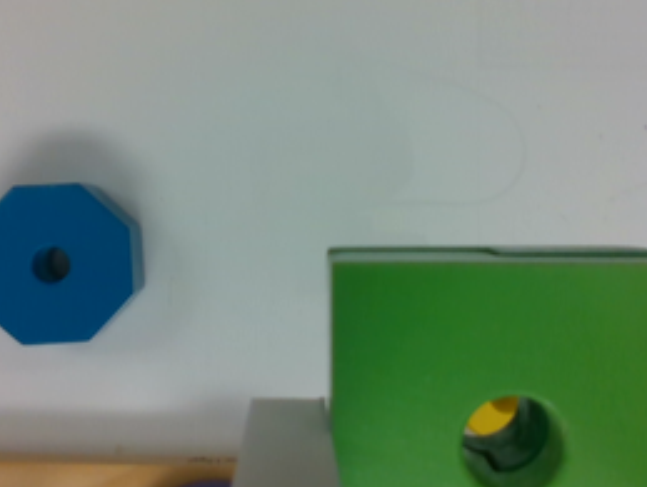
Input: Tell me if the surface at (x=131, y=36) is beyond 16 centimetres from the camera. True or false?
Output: True
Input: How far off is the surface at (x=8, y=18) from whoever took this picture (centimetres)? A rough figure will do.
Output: About 35 centimetres
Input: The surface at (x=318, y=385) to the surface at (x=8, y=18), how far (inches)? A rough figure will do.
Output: About 9 inches
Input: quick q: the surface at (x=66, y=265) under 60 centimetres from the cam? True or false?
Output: True
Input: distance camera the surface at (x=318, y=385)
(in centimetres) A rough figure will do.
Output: About 37 centimetres
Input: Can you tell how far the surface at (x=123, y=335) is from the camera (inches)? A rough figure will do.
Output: About 14 inches
